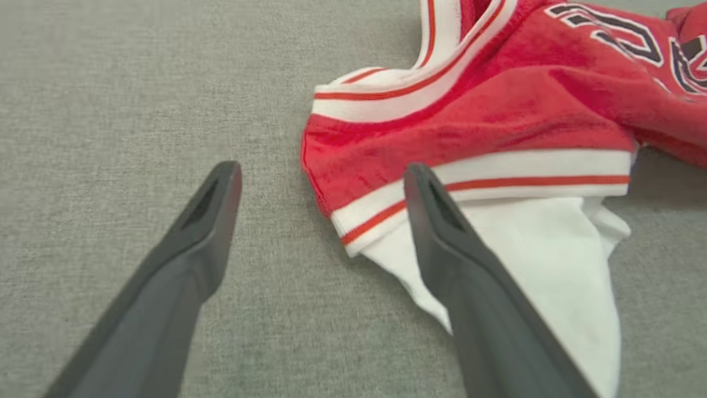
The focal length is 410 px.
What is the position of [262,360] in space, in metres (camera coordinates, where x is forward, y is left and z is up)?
(0.142, 0.031, -0.054)

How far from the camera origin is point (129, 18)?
0.237 metres

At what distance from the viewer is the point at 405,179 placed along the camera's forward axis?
4.20 inches

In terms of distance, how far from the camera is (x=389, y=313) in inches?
6.26

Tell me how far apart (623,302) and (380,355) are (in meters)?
0.105

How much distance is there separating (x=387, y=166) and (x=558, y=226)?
66mm

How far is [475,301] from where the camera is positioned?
0.240 ft

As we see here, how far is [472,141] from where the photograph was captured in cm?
15.9

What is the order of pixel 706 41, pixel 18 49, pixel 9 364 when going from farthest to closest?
pixel 706 41 > pixel 18 49 > pixel 9 364

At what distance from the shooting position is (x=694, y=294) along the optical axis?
0.624 ft

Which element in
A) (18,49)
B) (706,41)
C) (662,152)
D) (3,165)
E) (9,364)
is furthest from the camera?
(706,41)

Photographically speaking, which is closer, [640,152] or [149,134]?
[149,134]

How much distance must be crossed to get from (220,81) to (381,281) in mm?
135

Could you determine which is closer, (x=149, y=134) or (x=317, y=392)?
(x=317, y=392)

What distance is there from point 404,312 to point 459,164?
6.0 cm

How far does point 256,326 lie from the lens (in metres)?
0.146

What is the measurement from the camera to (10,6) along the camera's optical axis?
23.3cm

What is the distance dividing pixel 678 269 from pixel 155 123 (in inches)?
9.72

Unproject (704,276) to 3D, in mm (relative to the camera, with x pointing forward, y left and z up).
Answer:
(196, -154, -34)

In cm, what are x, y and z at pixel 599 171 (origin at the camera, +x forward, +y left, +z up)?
(16.3, -9.2, 1.1)

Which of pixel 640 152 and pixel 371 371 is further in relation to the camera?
pixel 640 152

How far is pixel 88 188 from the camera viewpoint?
16.0 cm

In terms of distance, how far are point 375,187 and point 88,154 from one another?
0.127m
